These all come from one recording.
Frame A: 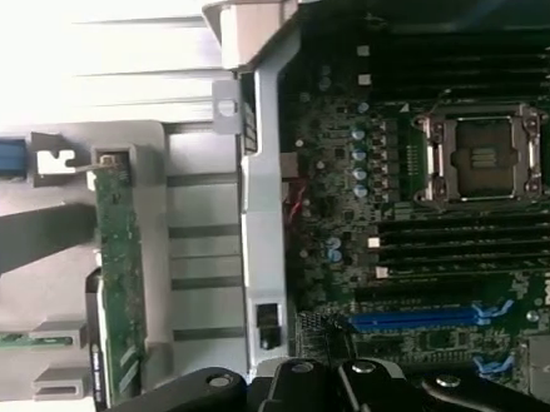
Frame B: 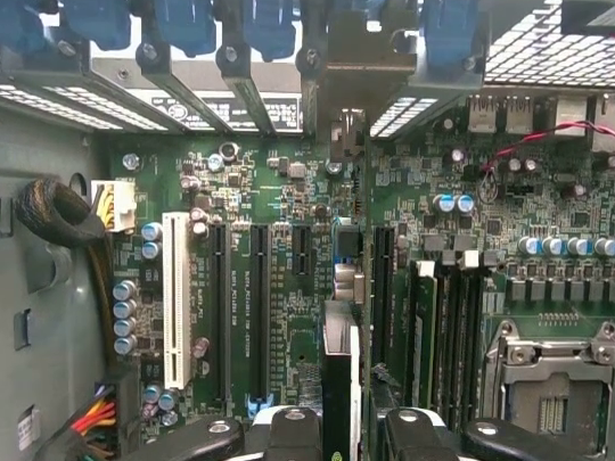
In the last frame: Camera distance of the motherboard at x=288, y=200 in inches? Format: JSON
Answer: {"value_in": 8.9}
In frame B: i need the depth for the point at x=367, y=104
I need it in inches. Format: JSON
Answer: {"value_in": 5.4}
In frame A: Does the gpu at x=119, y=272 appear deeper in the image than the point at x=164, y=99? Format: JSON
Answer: {"value": false}
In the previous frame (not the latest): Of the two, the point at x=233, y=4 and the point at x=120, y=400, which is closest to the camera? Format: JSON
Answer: {"value": "point at x=233, y=4"}
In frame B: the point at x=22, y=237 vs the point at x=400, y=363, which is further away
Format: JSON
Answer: {"value": "point at x=400, y=363"}
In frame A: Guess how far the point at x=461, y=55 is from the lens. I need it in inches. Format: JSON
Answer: {"value_in": 13.7}
